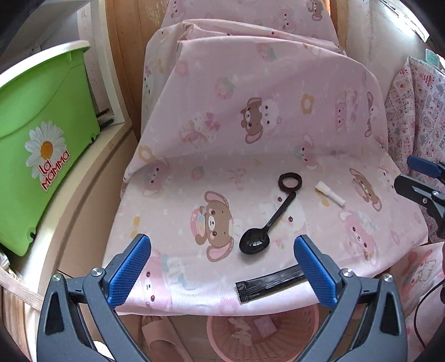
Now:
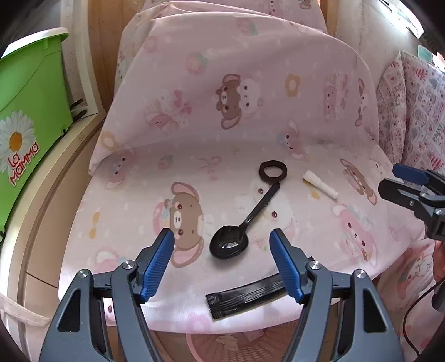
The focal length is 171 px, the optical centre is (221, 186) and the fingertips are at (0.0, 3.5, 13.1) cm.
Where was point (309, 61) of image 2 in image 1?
[321, 81]
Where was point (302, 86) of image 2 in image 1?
[316, 104]
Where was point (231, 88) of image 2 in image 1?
[254, 108]
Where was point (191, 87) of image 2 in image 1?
[220, 110]
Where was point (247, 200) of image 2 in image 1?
[268, 207]
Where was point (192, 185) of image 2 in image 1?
[222, 194]
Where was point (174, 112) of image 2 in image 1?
[205, 130]
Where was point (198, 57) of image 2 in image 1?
[225, 83]
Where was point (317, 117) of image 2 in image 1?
[329, 131]
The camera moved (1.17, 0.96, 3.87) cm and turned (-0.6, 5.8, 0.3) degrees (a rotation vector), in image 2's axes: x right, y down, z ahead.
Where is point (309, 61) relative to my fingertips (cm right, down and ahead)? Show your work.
In image 1: (321, 81)
Lens distortion: too large to triangulate
Depth ≈ 16.7 cm
Right of the camera ≈ 12.2 cm
Down from the camera ≈ -17.3 cm
Offset = (right, down, depth) − fingertips = (12.2, -17.3, 16.7) − (0.0, 3.5, 13.1) = (12.2, -20.8, 3.6) cm
Between the fingers? no
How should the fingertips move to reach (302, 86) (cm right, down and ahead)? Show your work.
In image 1: (316, 104)
Lens distortion: too large to triangulate
Depth ≈ 19.7 cm
Right of the camera ≈ 11.7 cm
Down from the camera ≈ -14.4 cm
Offset = (right, down, depth) − fingertips = (11.7, -14.4, 19.7) − (0.0, 3.5, 13.1) = (11.7, -17.9, 6.6) cm
Between the fingers? no
